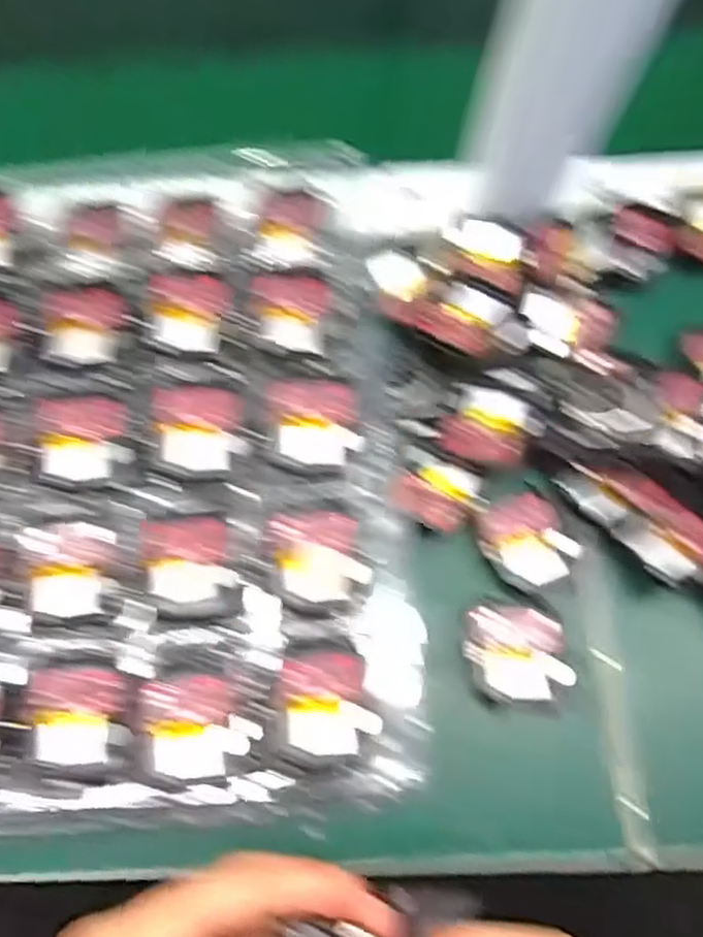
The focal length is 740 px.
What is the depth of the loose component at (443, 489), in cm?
33.8
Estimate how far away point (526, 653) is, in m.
0.316
